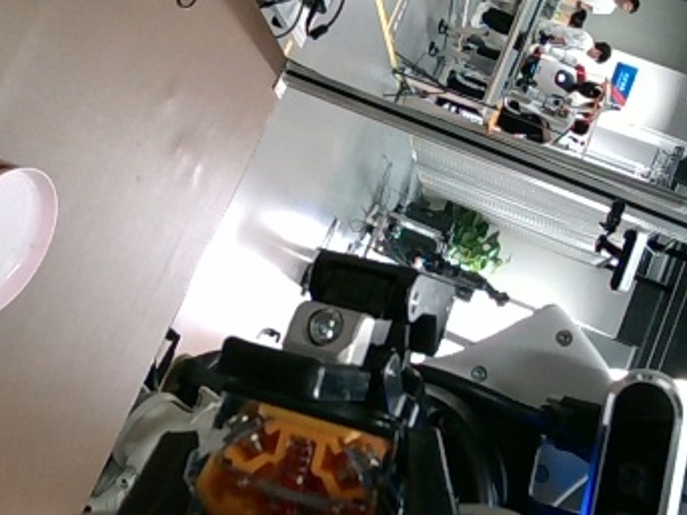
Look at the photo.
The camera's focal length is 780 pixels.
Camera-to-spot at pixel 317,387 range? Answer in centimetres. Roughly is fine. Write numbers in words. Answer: seventeen centimetres
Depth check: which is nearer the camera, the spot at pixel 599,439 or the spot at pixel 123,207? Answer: the spot at pixel 599,439
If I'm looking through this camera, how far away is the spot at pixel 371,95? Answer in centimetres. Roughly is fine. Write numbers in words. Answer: one hundred forty-one centimetres
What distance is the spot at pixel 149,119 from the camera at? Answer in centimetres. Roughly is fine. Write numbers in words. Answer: one hundred eight centimetres
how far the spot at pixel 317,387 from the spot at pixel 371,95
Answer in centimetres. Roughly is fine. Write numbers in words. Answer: one hundred twenty-nine centimetres
